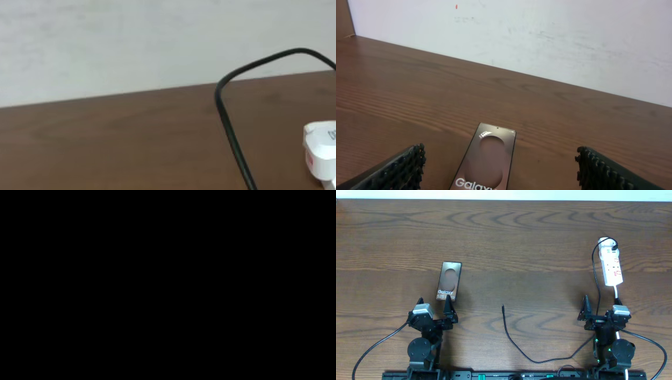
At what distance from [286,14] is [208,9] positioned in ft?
0.39

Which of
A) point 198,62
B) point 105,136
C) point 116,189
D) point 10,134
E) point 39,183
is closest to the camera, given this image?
point 116,189

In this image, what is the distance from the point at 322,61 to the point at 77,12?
0.39 m

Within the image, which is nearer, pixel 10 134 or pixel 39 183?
pixel 39 183

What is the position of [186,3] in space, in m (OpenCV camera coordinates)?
(0.030, -0.134, 0.578)

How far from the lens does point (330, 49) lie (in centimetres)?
58.6

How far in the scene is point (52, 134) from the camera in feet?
1.81

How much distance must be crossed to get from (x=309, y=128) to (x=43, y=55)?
1.444 ft

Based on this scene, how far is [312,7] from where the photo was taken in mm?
563

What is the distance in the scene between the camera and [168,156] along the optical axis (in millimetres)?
450

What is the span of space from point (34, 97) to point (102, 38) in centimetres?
15.7

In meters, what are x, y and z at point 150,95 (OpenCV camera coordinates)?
(-0.025, 0.001, 0.622)

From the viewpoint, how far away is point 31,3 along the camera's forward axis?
23.54 inches

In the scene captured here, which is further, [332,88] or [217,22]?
[217,22]

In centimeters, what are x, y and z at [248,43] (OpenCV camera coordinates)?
(12.8, -8.1, 59.5)

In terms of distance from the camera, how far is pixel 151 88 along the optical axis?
2.099 feet

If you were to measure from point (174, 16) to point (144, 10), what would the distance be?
0.04 m

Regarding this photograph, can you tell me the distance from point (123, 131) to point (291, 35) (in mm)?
295

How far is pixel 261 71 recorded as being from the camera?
0.61m

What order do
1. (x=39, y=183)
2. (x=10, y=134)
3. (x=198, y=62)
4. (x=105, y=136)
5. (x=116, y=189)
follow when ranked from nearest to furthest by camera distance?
1. (x=116, y=189)
2. (x=39, y=183)
3. (x=105, y=136)
4. (x=10, y=134)
5. (x=198, y=62)

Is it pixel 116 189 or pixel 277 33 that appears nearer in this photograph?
pixel 116 189

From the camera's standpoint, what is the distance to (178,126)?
1.683 feet

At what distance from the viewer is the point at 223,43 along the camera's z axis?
23.57 inches
